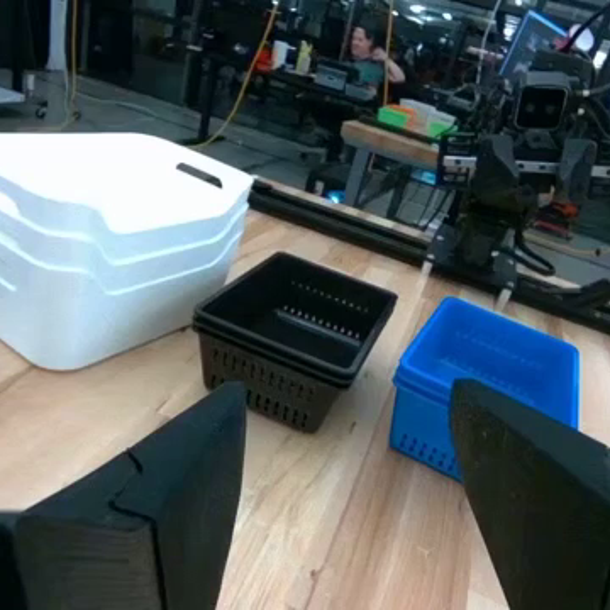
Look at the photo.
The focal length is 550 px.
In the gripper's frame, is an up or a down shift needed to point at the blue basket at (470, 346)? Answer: Down
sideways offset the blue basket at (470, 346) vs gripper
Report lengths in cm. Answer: Right 14 cm
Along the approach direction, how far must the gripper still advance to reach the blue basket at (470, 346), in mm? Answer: 338 mm
